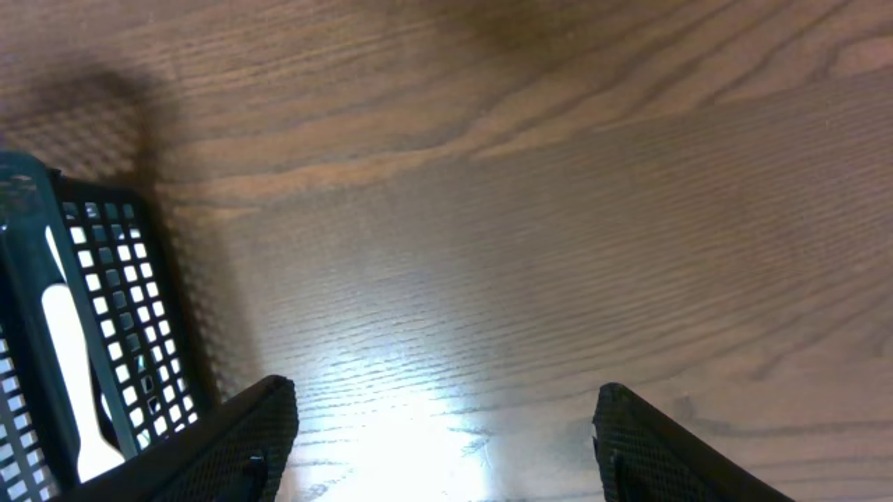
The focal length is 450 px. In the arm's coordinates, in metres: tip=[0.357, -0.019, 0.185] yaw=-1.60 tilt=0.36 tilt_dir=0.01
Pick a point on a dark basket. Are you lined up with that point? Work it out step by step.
Dark basket: at (94, 216)
Where the gripper would land: (447, 283)
Offset right in the picture ≈ -0.187 m
Offset up in the picture ≈ 0.041 m
Picture right, in the arm's axes = (cos(yaw), sin(yaw)) = (cos(-1.60), sin(-1.60)) = (-0.029, -1.000)
Picture up, in the arm's axes = (-sin(yaw), cos(yaw)) = (1.000, -0.029)
Move = offset right × picture right + offset up × picture up = -0.187 × (-0.029, -1.000) + 0.041 × (1.000, -0.029) = (0.046, 0.186) m
Goal = tip + move = (0.357, -0.019) + (0.046, 0.186) = (0.403, 0.167) m
Length of the move = √(0.046² + 0.186²) = 0.192 m
Lined up (within 0.02 m)? 0.192 ≥ 0.02, so no
